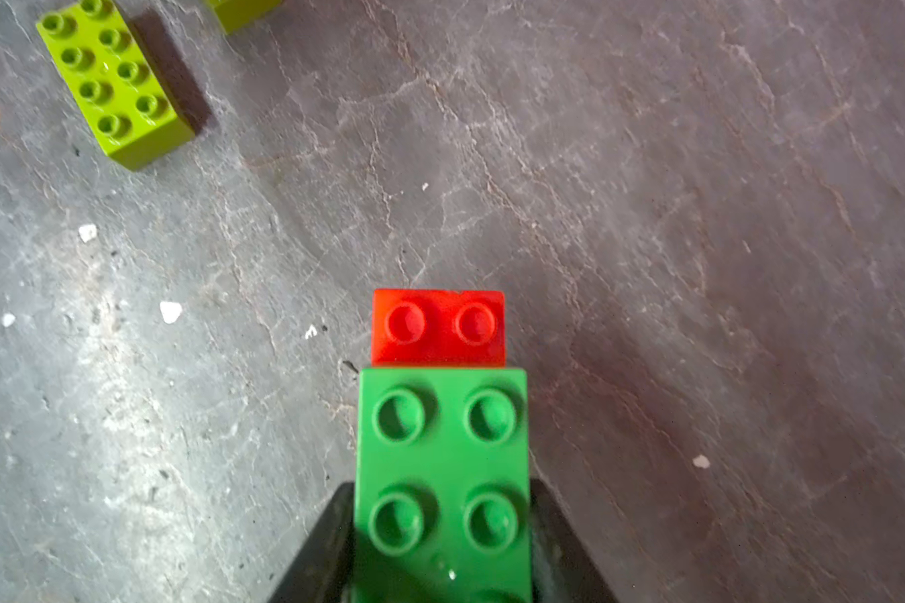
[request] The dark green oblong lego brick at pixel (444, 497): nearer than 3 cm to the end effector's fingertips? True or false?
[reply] true
